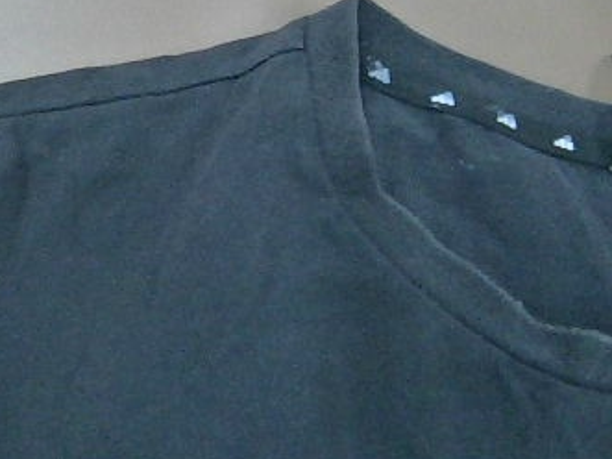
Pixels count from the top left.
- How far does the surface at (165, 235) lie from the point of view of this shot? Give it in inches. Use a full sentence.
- Looking through the camera, the surface at (165, 235) is about 9.3 inches away.
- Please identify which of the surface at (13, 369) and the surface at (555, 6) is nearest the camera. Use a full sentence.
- Measured from the camera, the closer of the surface at (13, 369) and the surface at (555, 6) is the surface at (13, 369).
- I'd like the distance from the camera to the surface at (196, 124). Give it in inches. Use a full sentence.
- The surface at (196, 124) is at a depth of 9.8 inches.
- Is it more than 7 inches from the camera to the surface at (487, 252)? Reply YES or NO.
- YES
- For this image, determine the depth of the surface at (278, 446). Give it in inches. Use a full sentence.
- Measured from the camera, the surface at (278, 446) is 8.7 inches away.
